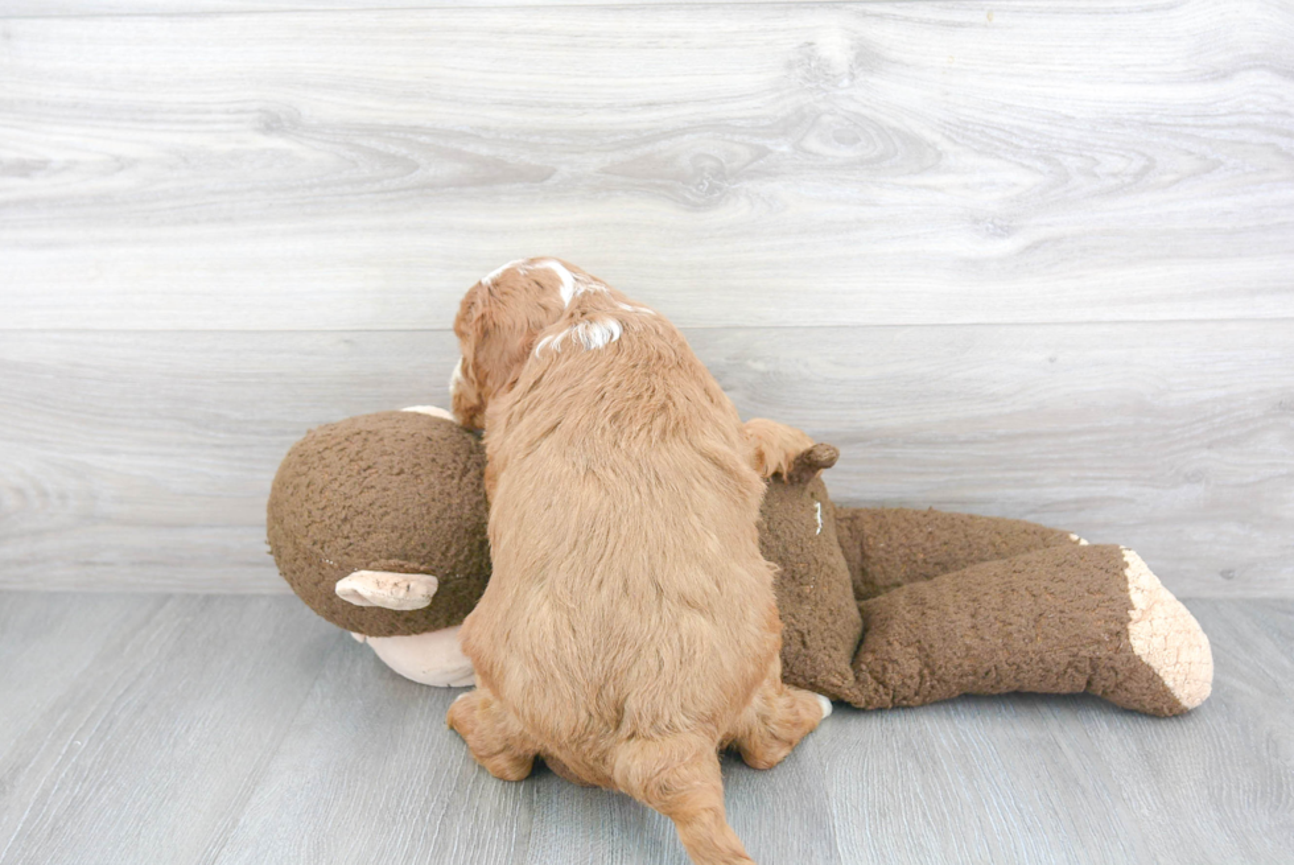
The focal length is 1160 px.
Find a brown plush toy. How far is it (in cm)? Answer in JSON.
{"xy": [829, 588], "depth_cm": 68.0}
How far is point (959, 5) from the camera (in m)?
0.693
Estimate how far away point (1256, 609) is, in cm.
79.0
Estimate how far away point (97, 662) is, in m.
0.752
